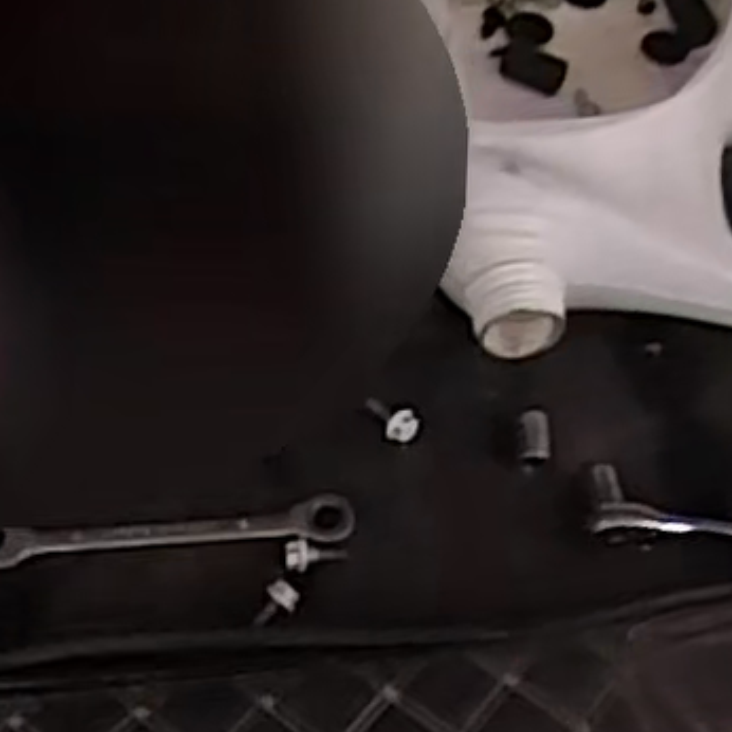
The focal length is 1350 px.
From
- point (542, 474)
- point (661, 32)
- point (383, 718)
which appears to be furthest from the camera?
point (661, 32)

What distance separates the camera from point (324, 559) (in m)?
0.610

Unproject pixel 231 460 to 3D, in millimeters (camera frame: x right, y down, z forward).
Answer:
(-63, 44, 634)

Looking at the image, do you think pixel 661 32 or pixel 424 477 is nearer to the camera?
pixel 424 477

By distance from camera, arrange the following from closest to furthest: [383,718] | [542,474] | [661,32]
[383,718], [542,474], [661,32]

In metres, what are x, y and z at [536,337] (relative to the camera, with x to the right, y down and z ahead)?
(0.081, -0.013, 0.637)

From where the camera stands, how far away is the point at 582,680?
0.544m

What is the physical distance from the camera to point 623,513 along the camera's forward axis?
608mm

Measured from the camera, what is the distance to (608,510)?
2.004 ft

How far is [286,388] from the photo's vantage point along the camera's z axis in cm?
64.8

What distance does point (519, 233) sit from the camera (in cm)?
62.6

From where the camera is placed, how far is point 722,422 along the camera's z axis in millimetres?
659

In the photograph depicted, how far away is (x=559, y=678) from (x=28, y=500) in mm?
255

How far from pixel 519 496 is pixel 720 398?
11.8 centimetres

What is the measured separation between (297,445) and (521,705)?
0.175m

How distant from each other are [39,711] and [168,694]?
51mm

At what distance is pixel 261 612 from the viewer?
589mm

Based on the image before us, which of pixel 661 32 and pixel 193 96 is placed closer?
pixel 193 96

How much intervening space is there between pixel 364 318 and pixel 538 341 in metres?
0.084

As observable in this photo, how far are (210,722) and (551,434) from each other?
0.216 m

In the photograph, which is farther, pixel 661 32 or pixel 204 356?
pixel 661 32

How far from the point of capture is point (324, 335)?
651mm

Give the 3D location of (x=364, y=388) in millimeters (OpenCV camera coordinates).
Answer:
(0, 11, 653)
